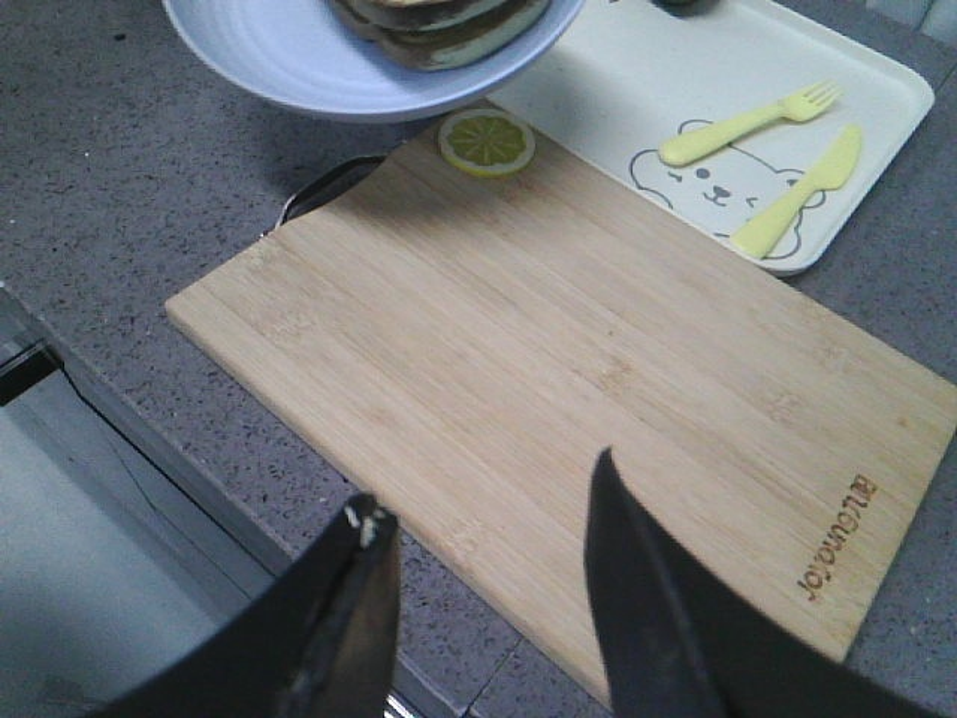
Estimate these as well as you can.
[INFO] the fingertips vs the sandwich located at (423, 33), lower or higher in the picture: Lower.
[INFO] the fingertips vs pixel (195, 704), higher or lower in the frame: Higher.
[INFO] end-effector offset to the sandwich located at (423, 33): Left 3.1 centimetres, then up 8.5 centimetres, then forward 31.2 centimetres.
